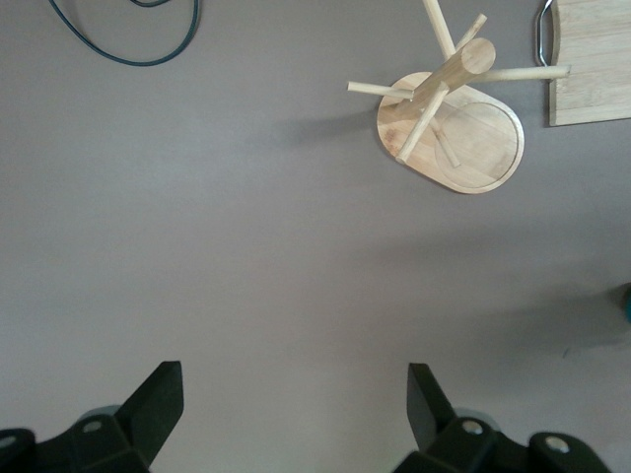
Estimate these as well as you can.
In this picture, how far from the camera is the surface at x=561, y=154?
Answer:
0.557 m
In this picture, how far from the camera is the surface at x=511, y=261?
Answer:
0.589 m
In this picture, how far from the camera is the surface at x=187, y=126?
Answer:
0.565 m
In this picture, how far from the camera is the surface at x=165, y=98?
Answer:
0.559 m
In this picture, how far from the camera is the surface at x=123, y=330?
Answer:
0.628 m
In this picture, how far from the camera is the surface at x=558, y=402?
Answer:
0.631 m
What's the distance to the surface at x=454, y=321 from the camera position?
Answer:
0.610 m
